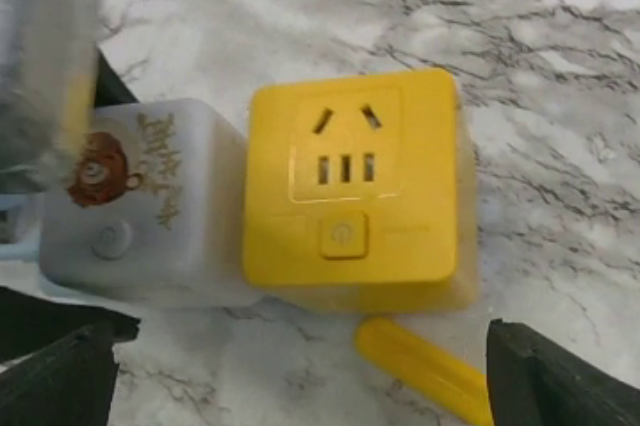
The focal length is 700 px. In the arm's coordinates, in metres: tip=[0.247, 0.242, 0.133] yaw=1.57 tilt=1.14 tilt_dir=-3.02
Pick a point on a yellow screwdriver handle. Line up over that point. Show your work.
Yellow screwdriver handle: pixel (423, 371)
Going straight down, the gripper lands at: (395, 379)
Error right in the image ≈ 0.011 m
Error up in the image ≈ 0.002 m
Image right, in the arm's axes = (cos(yaw), sin(yaw)) = (cos(1.57), sin(1.57)) = (0.001, 1.000)
Image up, in the arm's axes = (-sin(yaw), cos(yaw)) = (-1.000, 0.001)
Move = error right × image right + error up × image up = 0.011 × (0.001, 1.000) + 0.002 × (-1.000, 0.001) = (-0.002, 0.011) m
Goal = tip + move = (0.247, 0.242) + (-0.002, 0.011) = (0.245, 0.253) m
Length of the move = √((-0.002)² + 0.011²) = 0.011 m
Lined up before moving (within 0.02 m)? 0.011 < 0.02, so yes
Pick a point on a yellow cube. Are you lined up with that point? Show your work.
Yellow cube: pixel (357, 189)
Going straight down, the gripper lands at: (395, 379)
Error right in the image ≈ 0.006 m (measured parallel to the ground, though from here the point appears left of the landing spot)
Error up in the image ≈ 0.044 m
Image right, in the arm's axes = (cos(yaw), sin(yaw)) = (cos(1.57), sin(1.57)) = (0.001, 1.000)
Image up, in the arm's axes = (-sin(yaw), cos(yaw)) = (-1.000, 0.001)
Move = error right × image right + error up × image up = 0.006 × (0.001, 1.000) + 0.044 × (-1.000, 0.001) = (-0.044, 0.006) m
Goal = tip + move = (0.247, 0.242) + (-0.044, 0.006) = (0.203, 0.248) m
Length of the move = √((-0.044)² + 0.006²) = 0.044 m
Lined up (within 0.02 m)? 0.044 ≥ 0.02, so no
